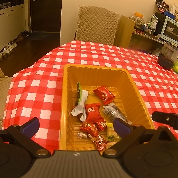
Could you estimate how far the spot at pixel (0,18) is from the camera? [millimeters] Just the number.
1352
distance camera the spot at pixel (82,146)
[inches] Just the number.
9.7
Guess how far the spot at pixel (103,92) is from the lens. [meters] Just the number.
0.343
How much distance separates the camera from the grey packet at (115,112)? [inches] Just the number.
11.8
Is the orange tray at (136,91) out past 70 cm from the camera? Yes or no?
no
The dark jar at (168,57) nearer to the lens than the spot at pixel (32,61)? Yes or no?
yes
